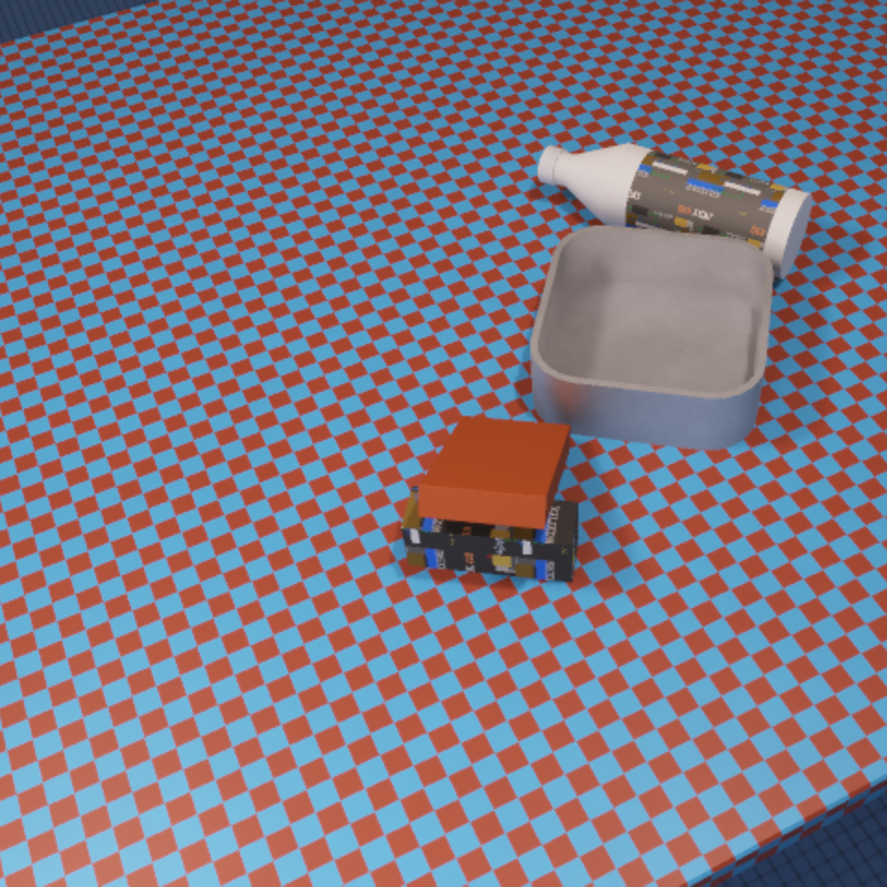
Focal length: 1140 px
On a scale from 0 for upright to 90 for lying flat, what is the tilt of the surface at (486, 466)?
60°

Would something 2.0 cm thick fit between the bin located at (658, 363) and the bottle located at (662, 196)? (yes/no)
no

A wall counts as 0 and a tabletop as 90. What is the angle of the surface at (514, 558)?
0°

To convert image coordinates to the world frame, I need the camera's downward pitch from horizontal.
50°

